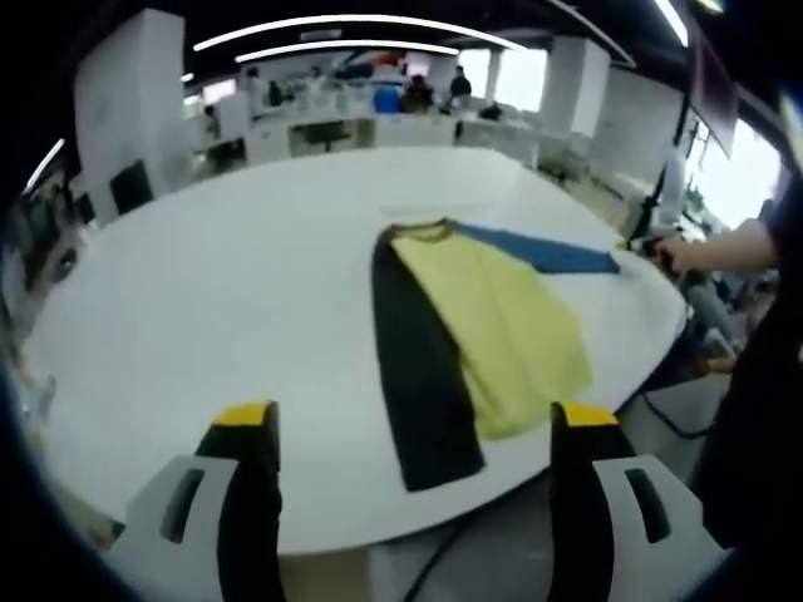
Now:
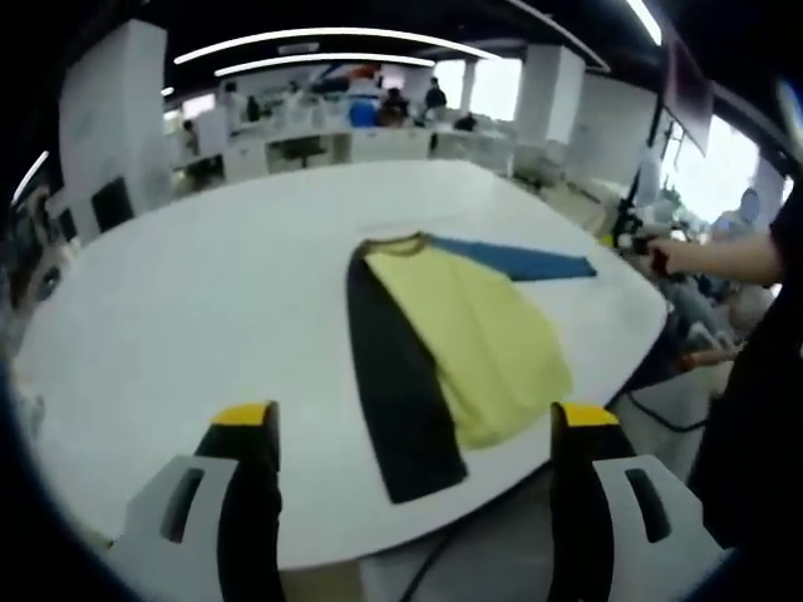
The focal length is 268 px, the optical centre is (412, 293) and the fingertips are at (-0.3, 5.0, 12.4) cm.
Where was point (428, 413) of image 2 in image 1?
[451, 402]
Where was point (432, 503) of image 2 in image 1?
[448, 492]
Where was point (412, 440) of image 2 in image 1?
[432, 429]
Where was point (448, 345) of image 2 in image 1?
[473, 334]
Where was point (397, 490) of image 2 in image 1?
[413, 479]
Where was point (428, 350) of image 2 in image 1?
[453, 338]
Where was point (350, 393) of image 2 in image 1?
[372, 379]
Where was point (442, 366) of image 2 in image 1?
[466, 355]
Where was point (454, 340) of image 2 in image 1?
[479, 329]
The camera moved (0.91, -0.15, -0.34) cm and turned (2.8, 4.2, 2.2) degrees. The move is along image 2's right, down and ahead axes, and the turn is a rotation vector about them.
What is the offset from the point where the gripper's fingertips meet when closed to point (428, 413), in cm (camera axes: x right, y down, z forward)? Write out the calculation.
Same point in image 1: (451, 402)
Lens distortion: small
Corrected for the turn = (451, 402) rotated by (-2.8, -4.2, -2.2) degrees = (436, 415)
Disparity in x = 436 - 428 = 8 px, too small to triangulate
Depth by eye ≈ 28.9 cm
Right of the camera ≈ 1.9 cm
Down from the camera ≈ 13.9 cm
From the fingertips = (right, down, depth) - fingertips = (1.9, 13.9, 28.9) - (-0.3, 5.0, 12.4) = (2.2, 8.9, 16.5) cm
Between the fingers? no
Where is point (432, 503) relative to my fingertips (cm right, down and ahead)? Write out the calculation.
Same point in image 1: (448, 492)
Lens distortion: too large to triangulate
Depth by eye ≈ 21.3 cm
Right of the camera ≈ 2.1 cm
Down from the camera ≈ 21.7 cm
From the fingertips = (right, down, depth) - fingertips = (2.1, 21.7, 21.3) - (-0.3, 5.0, 12.4) = (2.4, 16.7, 8.9) cm
Between the fingers? no
